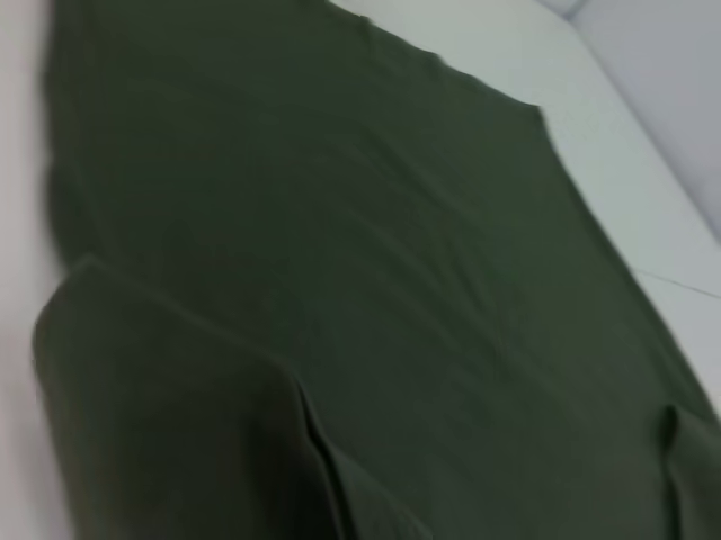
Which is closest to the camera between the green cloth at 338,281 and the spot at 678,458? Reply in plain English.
The green cloth at 338,281 is the nearer one.
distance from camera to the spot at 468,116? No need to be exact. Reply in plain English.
Estimated at 65 cm.
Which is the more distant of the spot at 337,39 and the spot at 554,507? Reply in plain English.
Probably the spot at 337,39.
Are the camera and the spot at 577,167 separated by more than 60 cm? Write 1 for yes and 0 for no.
1
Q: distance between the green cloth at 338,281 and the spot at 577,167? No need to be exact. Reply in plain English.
Just about 47 cm.
